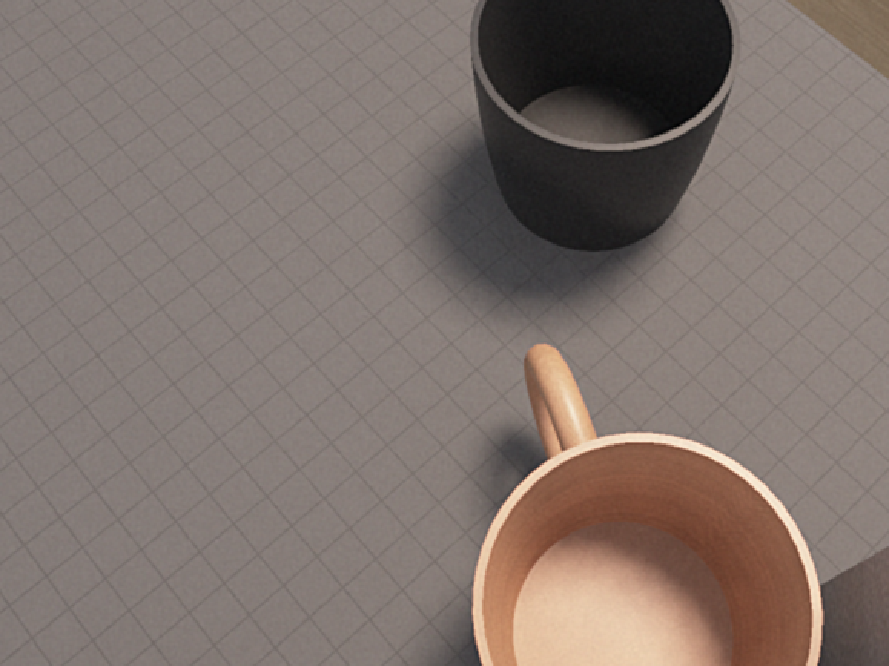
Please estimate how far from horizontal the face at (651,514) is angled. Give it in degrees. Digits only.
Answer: 82
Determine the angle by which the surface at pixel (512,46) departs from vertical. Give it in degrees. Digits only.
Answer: 4
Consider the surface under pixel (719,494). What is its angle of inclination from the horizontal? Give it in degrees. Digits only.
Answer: 85
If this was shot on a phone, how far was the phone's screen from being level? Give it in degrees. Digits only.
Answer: 23
